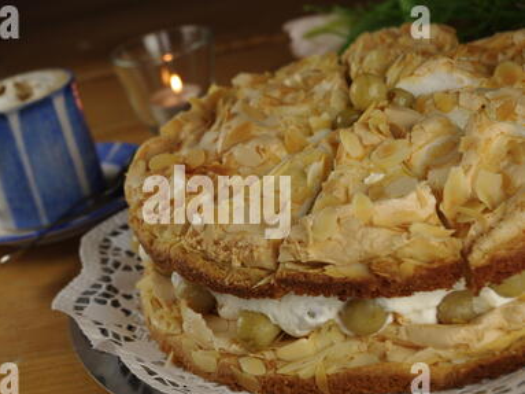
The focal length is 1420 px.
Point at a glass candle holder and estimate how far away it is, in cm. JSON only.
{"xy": [165, 70], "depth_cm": 111.7}
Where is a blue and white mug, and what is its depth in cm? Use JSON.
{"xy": [22, 148], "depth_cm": 100.8}
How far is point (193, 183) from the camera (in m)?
0.80
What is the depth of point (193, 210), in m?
0.78
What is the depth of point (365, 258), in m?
0.73
